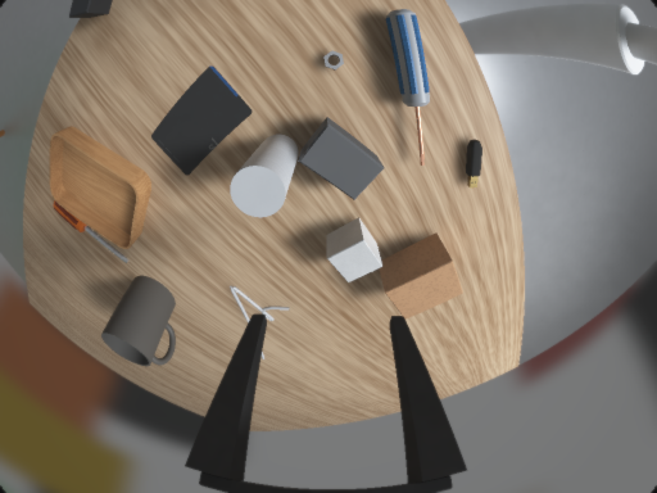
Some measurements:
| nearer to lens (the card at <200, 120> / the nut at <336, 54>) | The nut |
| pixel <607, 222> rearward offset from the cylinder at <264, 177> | 44.9 in |
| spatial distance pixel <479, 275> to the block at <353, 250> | 7.5 in |
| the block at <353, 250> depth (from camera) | 8.2 in |
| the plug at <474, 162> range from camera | 7.2 in |
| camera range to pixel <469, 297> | 12.1 in |
